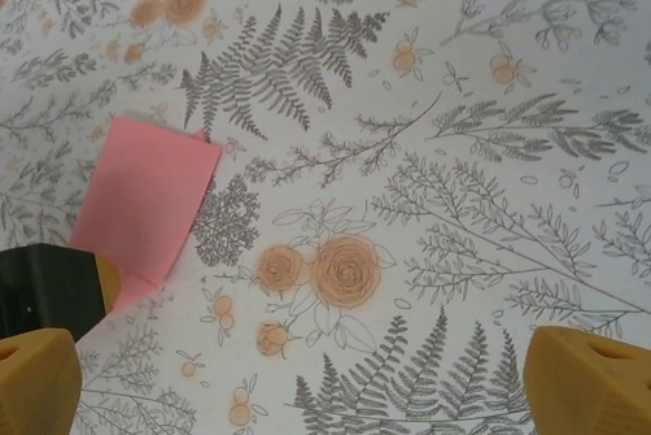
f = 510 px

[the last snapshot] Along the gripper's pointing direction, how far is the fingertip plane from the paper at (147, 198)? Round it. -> Roughly 24 centimeters ahead of the tips.
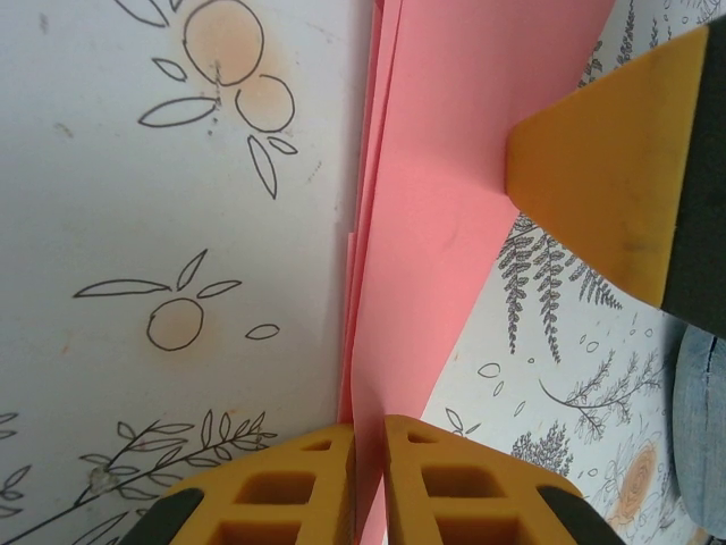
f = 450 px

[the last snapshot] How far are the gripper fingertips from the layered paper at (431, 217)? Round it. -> approx 5 centimeters
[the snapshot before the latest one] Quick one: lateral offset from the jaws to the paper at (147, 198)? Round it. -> Looks like 11 centimeters left.
